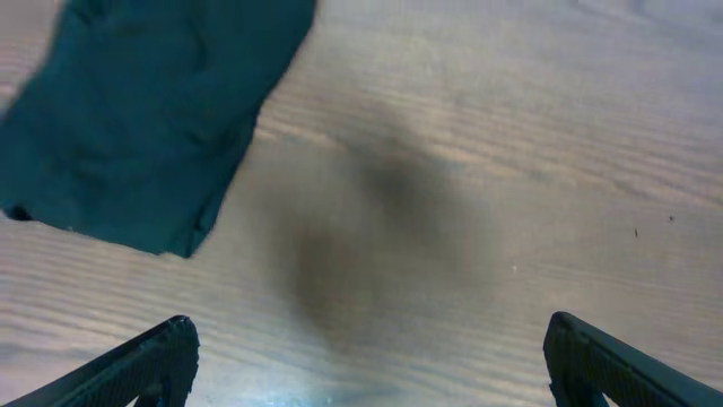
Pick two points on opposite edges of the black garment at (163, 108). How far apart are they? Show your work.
True size ≈ 16.8 cm
Edges: (49, 53), (246, 149)
Size in the image = √((246 - 49)² + (149 - 53)²) = 219 px
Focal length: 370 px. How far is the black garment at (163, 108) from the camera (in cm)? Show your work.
Depth = focal length × true size / size in the image = 370 × 16.8 / 219 = 28.4 cm
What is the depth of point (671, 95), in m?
0.370
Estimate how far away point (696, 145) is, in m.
0.349
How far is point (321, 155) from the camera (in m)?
0.318
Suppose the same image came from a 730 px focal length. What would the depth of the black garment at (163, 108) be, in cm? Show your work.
Depth = focal length × true size / size in the image = 730 × 16.8 / 219 = 56.0 cm
